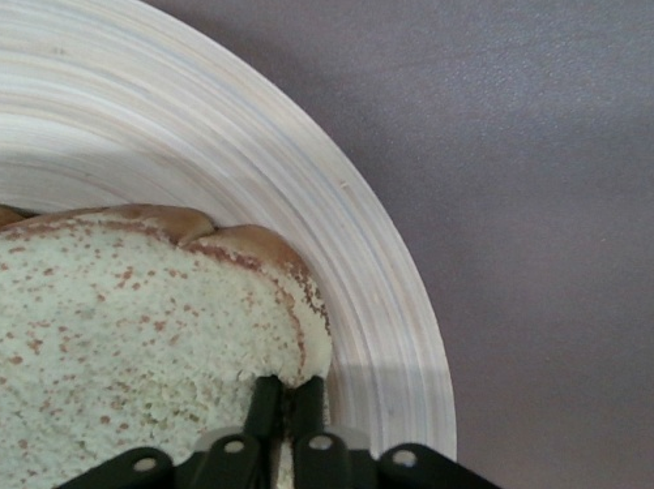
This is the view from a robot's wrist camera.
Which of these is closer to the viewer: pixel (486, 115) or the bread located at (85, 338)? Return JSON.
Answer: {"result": "bread located at (85, 338)"}
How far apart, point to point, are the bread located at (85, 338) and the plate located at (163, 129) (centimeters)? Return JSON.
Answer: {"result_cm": 6.6}
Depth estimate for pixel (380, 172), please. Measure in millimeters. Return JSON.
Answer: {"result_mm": 185}
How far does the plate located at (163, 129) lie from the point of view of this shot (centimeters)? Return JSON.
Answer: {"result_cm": 14.8}
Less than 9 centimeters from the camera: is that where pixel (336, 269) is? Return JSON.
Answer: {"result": false}
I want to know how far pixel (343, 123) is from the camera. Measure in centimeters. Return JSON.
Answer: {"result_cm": 18.1}
